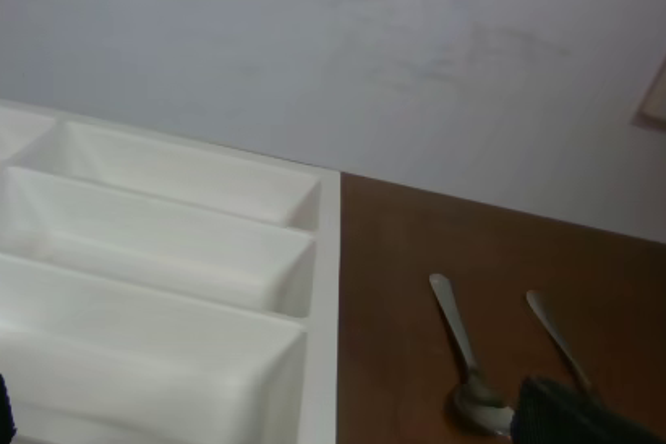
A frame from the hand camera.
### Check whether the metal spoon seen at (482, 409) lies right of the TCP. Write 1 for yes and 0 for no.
1

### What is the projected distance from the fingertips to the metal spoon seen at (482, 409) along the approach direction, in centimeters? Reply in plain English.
The remaining forward travel before the fingers are even with the metal spoon seen at (482, 409) is 17.0 cm.

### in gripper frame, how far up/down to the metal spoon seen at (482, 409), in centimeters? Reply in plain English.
The up/down offset of the metal spoon seen at (482, 409) from the tool axis, in the tool frame, is 17.6 cm down.

